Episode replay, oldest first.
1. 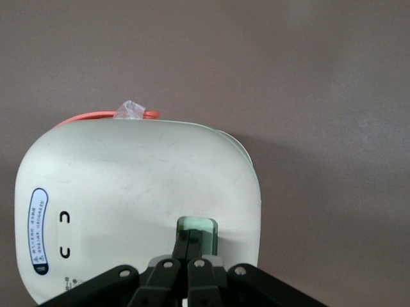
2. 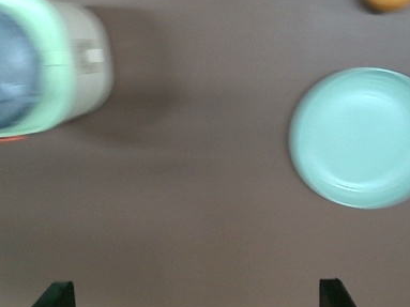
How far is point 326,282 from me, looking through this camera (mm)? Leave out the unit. 141
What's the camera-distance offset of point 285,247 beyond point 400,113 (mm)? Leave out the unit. 87
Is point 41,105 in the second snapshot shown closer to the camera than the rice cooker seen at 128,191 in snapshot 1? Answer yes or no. no
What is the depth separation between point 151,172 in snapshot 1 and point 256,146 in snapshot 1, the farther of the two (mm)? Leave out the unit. 167
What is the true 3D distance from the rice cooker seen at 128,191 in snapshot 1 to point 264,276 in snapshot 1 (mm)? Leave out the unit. 98
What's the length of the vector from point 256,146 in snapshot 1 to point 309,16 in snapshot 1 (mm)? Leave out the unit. 171
